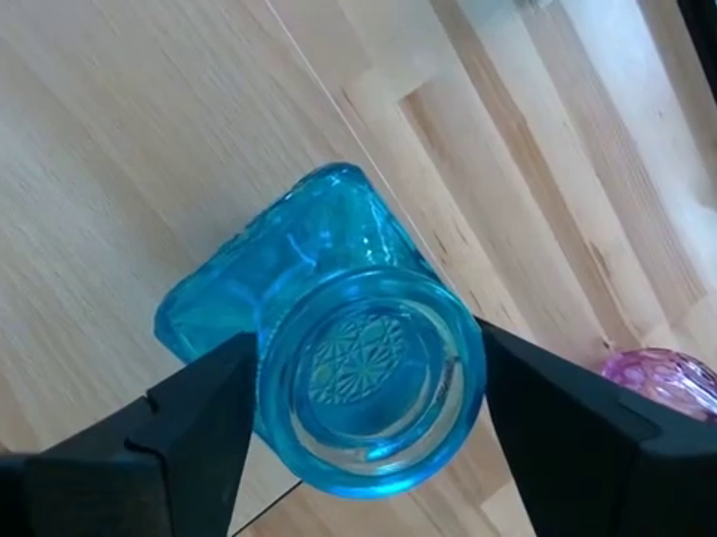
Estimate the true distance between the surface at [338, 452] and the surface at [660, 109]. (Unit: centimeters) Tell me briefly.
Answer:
The straight-line distance between the surface at [338, 452] and the surface at [660, 109] is 32.0 cm.
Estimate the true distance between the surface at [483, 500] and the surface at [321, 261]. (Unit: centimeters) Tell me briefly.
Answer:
The straight-line distance between the surface at [483, 500] and the surface at [321, 261] is 27.1 cm.
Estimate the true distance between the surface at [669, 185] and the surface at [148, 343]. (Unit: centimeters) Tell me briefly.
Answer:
The straight-line distance between the surface at [669, 185] and the surface at [148, 343] is 33.0 cm.
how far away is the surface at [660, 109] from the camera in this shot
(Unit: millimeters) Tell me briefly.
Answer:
The distance between the lens and the surface at [660, 109] is 317 mm.
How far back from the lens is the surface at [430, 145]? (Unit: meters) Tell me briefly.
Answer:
From where the picture was taken, the surface at [430, 145] is about 0.274 m away.
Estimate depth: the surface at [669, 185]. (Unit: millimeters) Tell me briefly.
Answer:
From where the picture was taken, the surface at [669, 185] is about 329 mm away.
